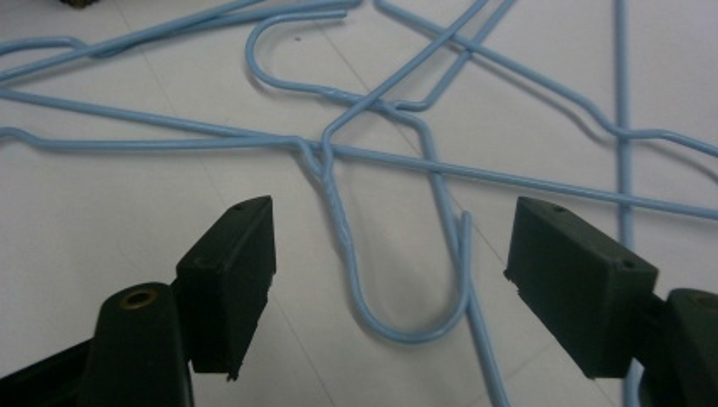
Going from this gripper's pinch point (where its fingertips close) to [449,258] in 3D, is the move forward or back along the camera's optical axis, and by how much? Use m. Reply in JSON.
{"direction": "forward", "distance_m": 0.051}

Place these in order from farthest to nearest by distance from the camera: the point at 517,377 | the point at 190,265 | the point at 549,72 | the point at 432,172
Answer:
the point at 549,72
the point at 432,172
the point at 517,377
the point at 190,265

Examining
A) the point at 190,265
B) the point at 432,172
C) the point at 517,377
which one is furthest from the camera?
the point at 432,172

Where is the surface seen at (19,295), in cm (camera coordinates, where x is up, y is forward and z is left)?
(-4.0, 15.7, 14.5)

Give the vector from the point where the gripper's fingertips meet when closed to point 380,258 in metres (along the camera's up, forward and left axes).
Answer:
(-0.018, 0.051, -0.001)

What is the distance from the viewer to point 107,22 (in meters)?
0.208

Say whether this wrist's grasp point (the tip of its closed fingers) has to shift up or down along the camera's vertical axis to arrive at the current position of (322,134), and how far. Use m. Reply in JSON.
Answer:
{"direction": "up", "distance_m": 0.040}

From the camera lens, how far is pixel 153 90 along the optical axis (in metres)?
0.193

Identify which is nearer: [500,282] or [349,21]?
[500,282]

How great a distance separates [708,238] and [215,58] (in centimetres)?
25.8

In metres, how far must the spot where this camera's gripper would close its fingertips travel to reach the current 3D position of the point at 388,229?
0.056

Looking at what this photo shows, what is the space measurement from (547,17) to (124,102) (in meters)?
0.239

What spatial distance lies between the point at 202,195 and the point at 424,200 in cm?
10.4

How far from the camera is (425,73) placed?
0.198 meters

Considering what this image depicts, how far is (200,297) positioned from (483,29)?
0.206m

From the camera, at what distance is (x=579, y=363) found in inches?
2.99

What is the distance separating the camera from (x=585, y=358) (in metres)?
0.075

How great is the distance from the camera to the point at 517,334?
152 mm

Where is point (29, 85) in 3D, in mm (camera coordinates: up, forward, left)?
(62, 193, 174)

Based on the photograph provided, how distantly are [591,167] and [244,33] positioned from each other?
19.7 centimetres

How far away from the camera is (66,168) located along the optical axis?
0.581 ft

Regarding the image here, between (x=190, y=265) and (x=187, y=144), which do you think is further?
(x=187, y=144)

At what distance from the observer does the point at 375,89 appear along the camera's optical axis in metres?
0.195

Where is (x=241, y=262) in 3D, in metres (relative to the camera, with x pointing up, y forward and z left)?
(-0.012, 0.076, 0.024)

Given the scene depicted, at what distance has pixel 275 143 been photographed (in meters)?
0.181

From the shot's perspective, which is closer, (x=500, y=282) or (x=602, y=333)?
(x=602, y=333)

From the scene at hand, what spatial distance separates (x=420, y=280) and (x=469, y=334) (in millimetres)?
29
